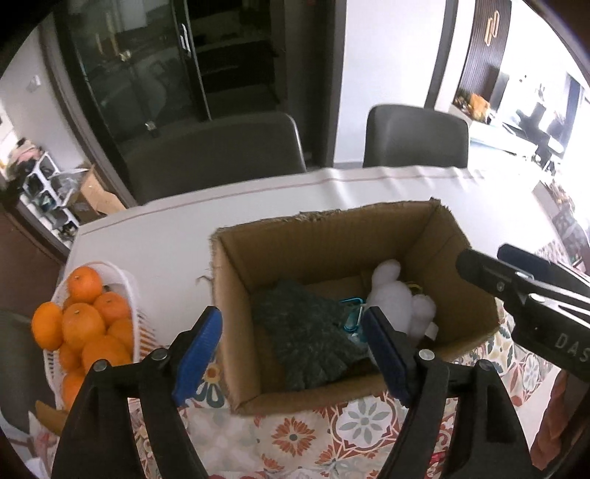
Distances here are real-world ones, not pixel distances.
what is distance between the point at 271,243 and the point at 217,329
distance from the point at 271,243 to the point at 217,329 is roughly 5 inches
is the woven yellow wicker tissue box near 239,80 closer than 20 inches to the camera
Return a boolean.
I can't tell, because I don't see any woven yellow wicker tissue box.
Estimate, in the real 3D scene, the distance from the point at 314,94 to the point at 143,179.
Going straight from the point at 314,94 to the point at 143,179 covers 49 inches.
